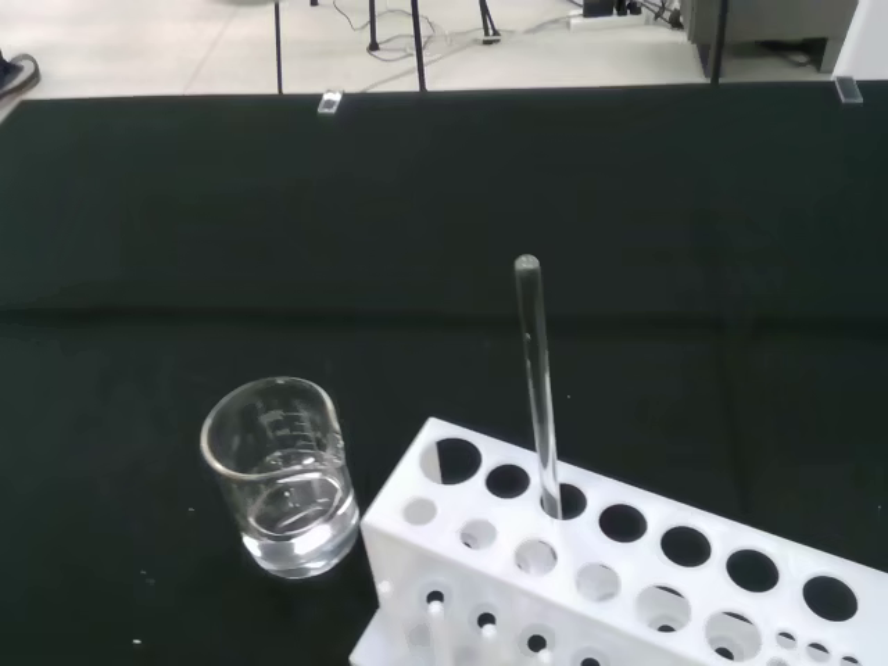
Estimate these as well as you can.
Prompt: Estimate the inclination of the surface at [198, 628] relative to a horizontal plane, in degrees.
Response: 0

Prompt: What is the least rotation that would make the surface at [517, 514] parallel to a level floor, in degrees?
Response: 5

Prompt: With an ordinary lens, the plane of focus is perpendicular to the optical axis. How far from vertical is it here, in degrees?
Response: 44

